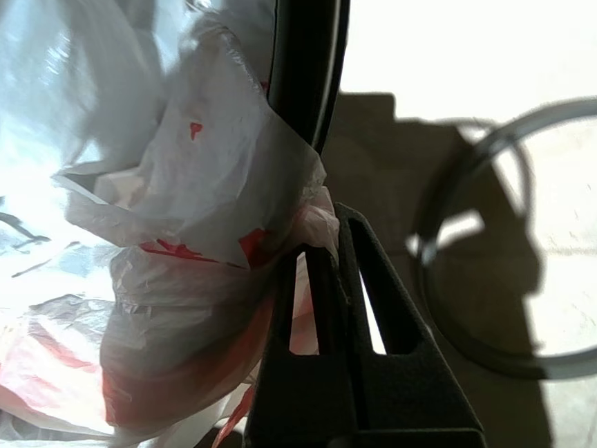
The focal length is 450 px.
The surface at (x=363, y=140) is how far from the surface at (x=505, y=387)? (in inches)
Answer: ~11.5in.
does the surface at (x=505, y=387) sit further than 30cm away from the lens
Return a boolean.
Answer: True
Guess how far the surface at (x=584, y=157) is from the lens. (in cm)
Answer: ~35.6cm.
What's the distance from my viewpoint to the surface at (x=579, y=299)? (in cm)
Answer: ~40.4cm.
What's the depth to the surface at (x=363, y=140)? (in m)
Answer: ~0.360m.
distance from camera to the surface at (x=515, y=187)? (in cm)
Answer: ~36.7cm.
